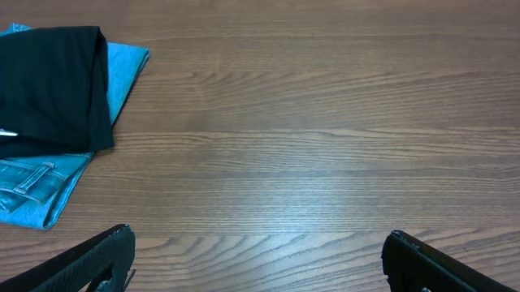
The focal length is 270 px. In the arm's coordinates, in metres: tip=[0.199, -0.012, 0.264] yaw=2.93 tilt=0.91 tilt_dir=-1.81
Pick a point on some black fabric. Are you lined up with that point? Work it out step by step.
Black fabric: at (53, 57)
Going straight down, the gripper lands at: (249, 264)
Offset right in the image ≈ -0.295 m
Offset up in the image ≈ 0.267 m
Image right, in the arm's axes = (cos(yaw), sin(yaw)) = (cos(2.93), sin(2.93)) = (-0.978, 0.210)
Image up, in the arm's axes = (-sin(yaw), cos(yaw)) = (-0.210, -0.978)
Move = offset right · image right + offset up · image up = -0.295 · (-0.978, 0.210) + 0.267 · (-0.210, -0.978) = (0.232, -0.323) m
Goal = tip + move = (0.199, -0.012) + (0.232, -0.323) = (0.431, -0.335) m
Length of the move = √(0.232² + (-0.323)²) = 0.398 m
Lined up (within 0.02 m)? 0.398 ≥ 0.02, so no
